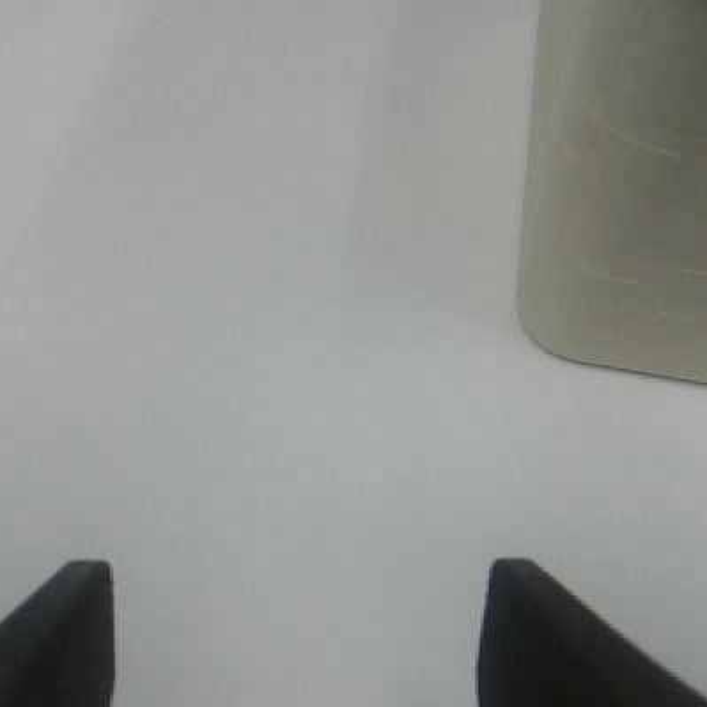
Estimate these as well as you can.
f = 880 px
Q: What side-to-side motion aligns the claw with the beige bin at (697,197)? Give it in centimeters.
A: right: 14.3
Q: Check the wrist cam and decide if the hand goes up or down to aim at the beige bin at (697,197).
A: up
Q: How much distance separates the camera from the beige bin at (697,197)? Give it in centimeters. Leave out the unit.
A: 31.1
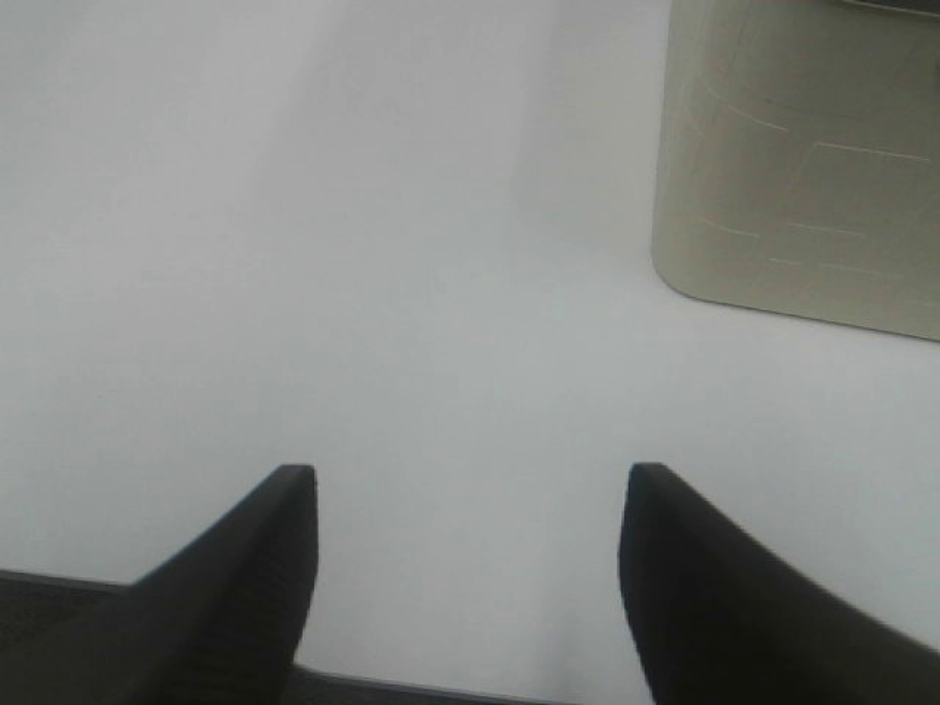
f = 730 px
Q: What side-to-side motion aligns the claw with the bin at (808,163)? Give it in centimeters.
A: right: 14.6
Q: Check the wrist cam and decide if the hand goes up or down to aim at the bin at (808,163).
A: up
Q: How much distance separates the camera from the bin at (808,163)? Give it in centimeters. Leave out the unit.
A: 31.0
